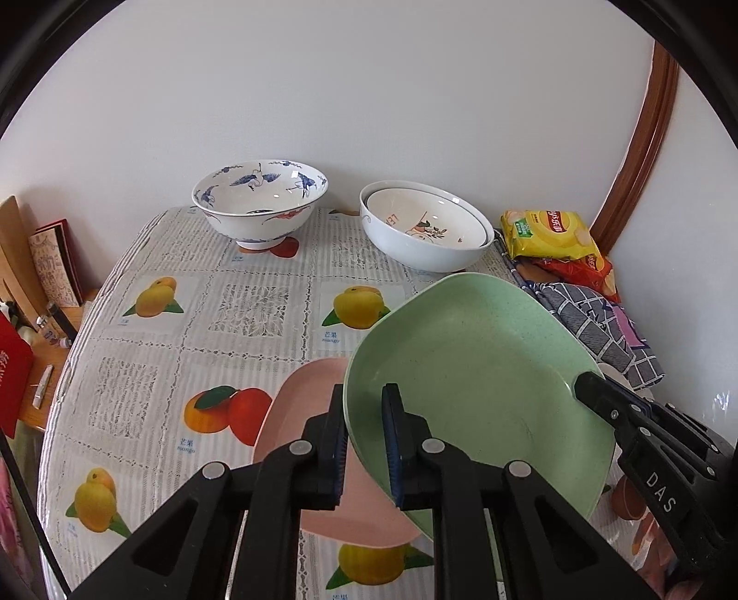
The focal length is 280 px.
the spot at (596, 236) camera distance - 52.2 cm
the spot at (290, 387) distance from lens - 21.5 cm
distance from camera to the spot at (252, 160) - 36.4 cm
